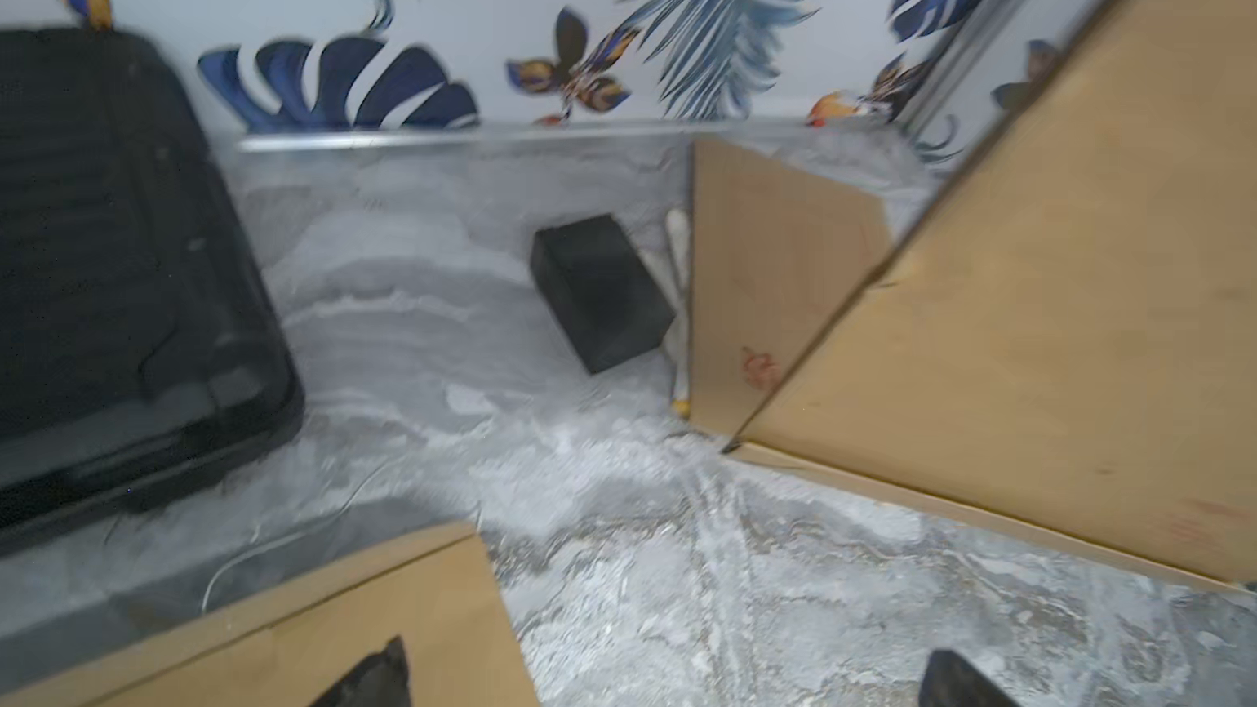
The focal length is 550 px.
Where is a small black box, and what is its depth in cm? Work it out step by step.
Location: (603, 287)
Opposite edges: (560, 224), (639, 355)
Apparent size = sqrt((639 - 560)**2 + (355 - 224)**2) = 153 px
True size ~ 11.9 cm
Depth = focal length * true size / apparent size = 550 * 11.9 / 153 = 42.8 cm
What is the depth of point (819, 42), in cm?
59.9
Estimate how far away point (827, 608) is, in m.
0.402
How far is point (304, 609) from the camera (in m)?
0.292
